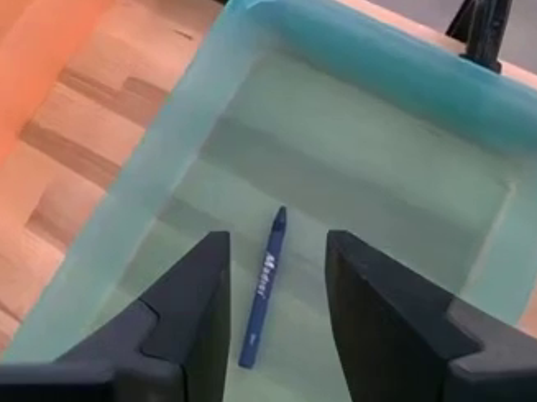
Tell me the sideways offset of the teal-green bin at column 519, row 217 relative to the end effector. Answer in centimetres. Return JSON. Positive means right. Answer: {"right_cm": 14.7}
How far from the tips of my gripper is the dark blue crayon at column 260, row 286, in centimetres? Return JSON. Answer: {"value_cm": 19.0}
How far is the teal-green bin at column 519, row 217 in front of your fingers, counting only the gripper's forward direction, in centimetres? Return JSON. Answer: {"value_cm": 16.8}
